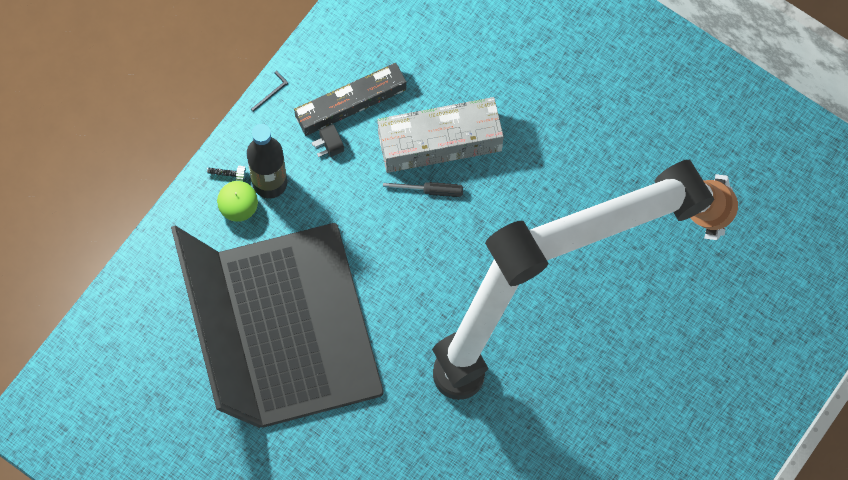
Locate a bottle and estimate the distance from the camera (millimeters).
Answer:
(266, 163), 3552 millimeters

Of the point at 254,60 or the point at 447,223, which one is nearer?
the point at 447,223

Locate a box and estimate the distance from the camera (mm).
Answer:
[350, 99], 3714 mm

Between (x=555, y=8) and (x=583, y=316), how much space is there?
1.839 feet

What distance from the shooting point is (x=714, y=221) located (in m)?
3.443

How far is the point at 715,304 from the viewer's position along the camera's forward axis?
364.3 centimetres

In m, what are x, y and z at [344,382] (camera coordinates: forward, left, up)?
(3.583, 0.130, -0.234)

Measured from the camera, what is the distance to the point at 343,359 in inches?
141.56

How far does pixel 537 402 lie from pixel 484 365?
0.154 m

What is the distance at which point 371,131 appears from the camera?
3.736m

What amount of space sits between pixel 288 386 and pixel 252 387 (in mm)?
59

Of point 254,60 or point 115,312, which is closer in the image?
point 115,312

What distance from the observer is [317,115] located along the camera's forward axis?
3.704 metres

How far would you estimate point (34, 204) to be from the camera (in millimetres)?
4441

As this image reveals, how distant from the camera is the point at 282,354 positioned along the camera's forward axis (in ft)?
11.800

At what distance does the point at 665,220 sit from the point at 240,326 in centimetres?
73.6

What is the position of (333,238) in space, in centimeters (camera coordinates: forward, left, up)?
(366.2, 15.2, 0.3)

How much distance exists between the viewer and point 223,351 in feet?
11.454
